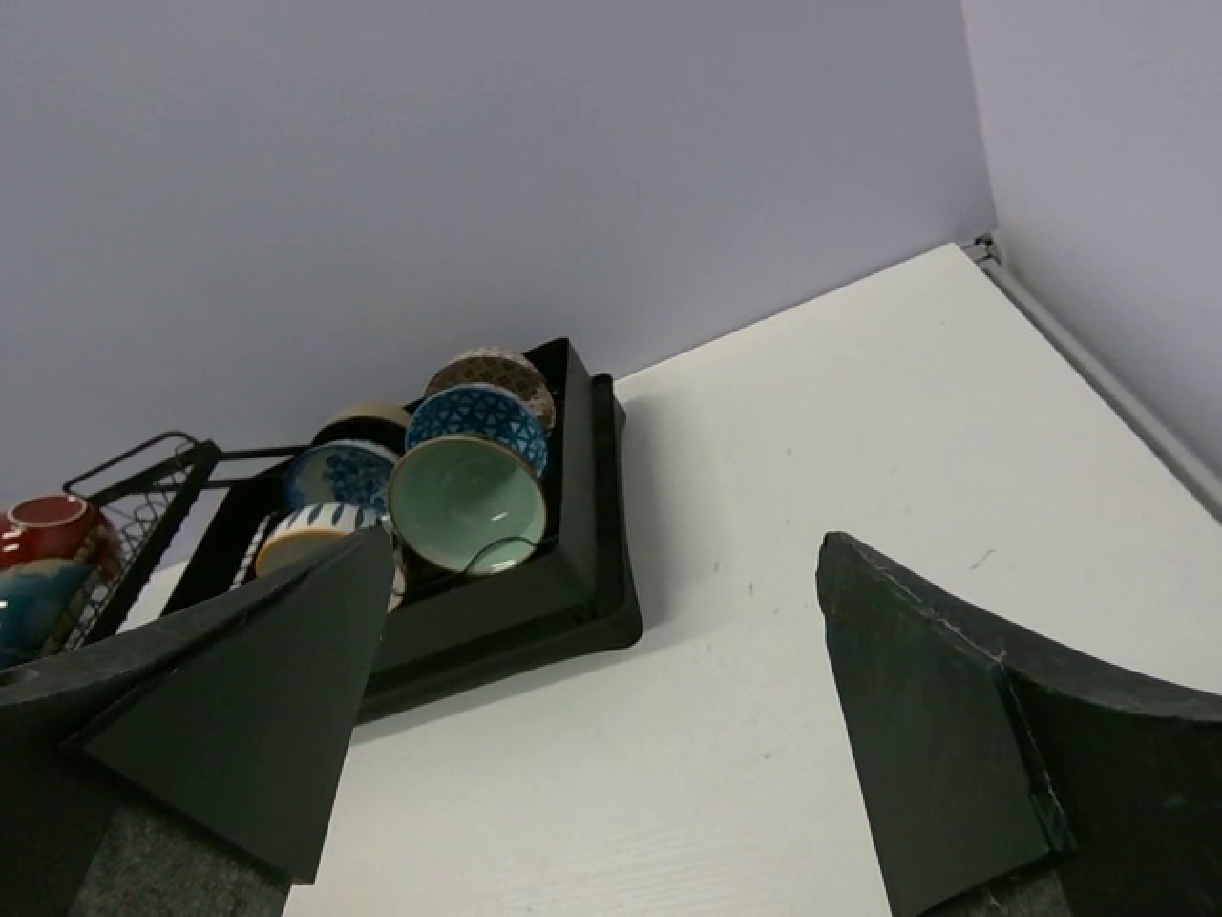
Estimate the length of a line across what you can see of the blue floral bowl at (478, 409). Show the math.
True size ≈ 10.4 cm
Edges: (416, 411), (544, 435)
Size in the image = √((544 − 416)² + (435 − 411)²) = 130 px
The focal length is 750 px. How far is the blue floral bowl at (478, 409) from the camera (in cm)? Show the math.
Depth = focal length × true size / size in the image = 750 × 10.4 / 130 = 60.0 cm
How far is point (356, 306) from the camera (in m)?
0.731
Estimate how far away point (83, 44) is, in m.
0.578
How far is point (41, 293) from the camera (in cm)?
70.3
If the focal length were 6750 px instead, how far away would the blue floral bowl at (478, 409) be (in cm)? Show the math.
Depth = focal length × true size / size in the image = 6750 × 10.4 / 130 = 540.0 cm
